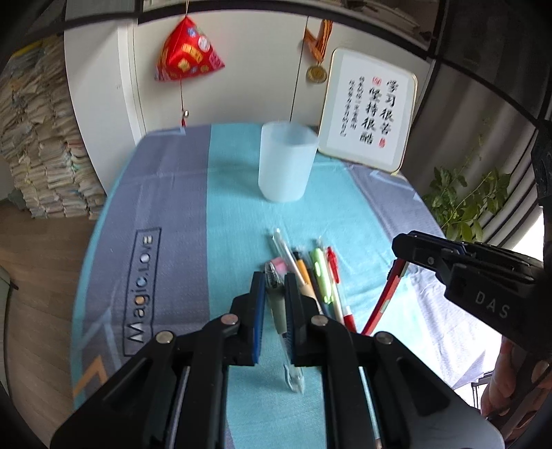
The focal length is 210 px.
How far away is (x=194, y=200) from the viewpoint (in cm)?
28.7

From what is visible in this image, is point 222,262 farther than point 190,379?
Yes

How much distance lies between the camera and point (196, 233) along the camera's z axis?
0.253m

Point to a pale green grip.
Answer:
[278, 311]

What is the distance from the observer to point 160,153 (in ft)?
1.157

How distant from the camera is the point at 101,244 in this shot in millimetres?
215

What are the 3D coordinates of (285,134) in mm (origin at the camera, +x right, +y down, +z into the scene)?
(11, -127, 278)

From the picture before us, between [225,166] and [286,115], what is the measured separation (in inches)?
17.14

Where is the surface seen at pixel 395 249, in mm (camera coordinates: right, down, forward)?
(89, 18, 141)

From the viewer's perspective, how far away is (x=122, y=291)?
0.186 m

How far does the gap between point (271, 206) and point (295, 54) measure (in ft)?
1.733

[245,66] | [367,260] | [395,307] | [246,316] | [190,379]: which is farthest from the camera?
[245,66]

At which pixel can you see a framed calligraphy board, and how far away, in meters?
(369, 111), 0.350 meters

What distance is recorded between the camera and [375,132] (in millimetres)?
366

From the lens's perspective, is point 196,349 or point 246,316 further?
point 246,316

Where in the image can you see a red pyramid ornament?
[188,52]

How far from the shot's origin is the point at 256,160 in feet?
1.194

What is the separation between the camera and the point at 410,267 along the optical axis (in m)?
0.253

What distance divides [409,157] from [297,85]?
632 millimetres

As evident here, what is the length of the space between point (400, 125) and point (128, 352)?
1.863ft

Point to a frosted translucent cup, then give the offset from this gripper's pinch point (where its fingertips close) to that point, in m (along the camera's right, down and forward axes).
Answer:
(286, 162), offset (0.011, -0.110, 0.115)
